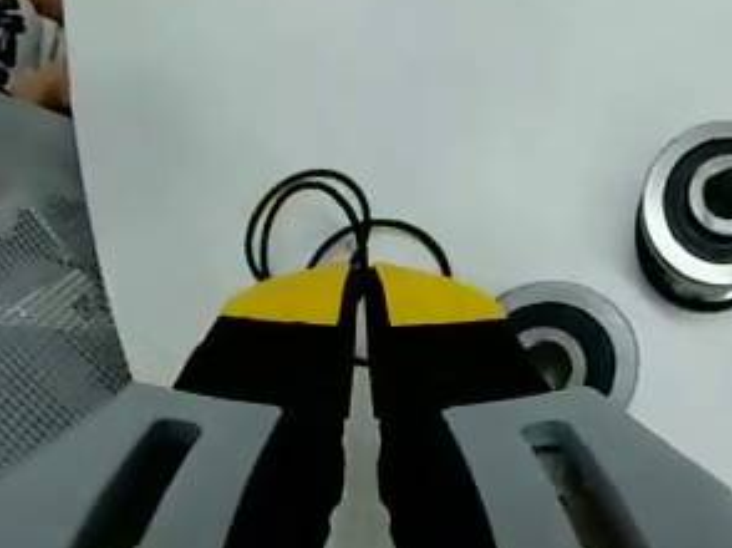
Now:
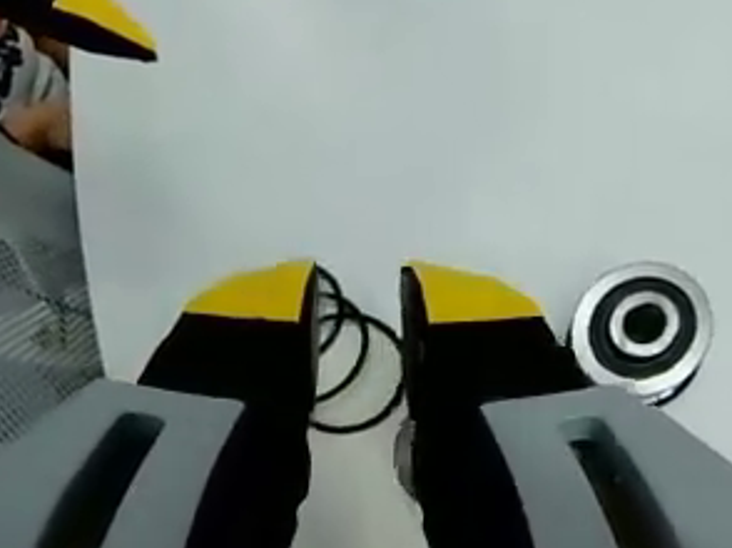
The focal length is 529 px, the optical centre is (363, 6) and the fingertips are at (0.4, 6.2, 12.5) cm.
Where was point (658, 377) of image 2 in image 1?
out of view
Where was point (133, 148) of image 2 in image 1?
[133, 72]
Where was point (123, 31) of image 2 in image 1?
out of view
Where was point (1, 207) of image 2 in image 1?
[16, 173]
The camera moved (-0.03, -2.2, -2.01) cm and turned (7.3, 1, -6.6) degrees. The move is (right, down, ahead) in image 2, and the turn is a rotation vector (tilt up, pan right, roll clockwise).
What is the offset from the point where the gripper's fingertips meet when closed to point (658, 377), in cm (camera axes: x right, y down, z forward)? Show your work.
In image 1: out of view, so can't triangulate
Depth ~ 9.6 cm
Right of the camera ~ 7.6 cm
Down from the camera ~ 9.6 cm
From the fingertips = (right, down, depth) - fingertips = (7.6, 9.6, 9.6) - (0.4, 6.2, 12.5) = (7.2, 3.4, -2.9) cm
Between the fingers? no
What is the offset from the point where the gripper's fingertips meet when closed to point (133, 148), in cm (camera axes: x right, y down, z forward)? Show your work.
In image 1: (133, 72)
Lens distortion: too large to triangulate
Depth ~ 26.6 cm
Right of the camera ~ -12.7 cm
Down from the camera ~ 7.8 cm
From the fingertips = (right, down, depth) - fingertips = (-12.7, 7.8, 26.6) - (0.4, 6.2, 12.5) = (-13.1, 1.6, 14.1) cm
Between the fingers? no
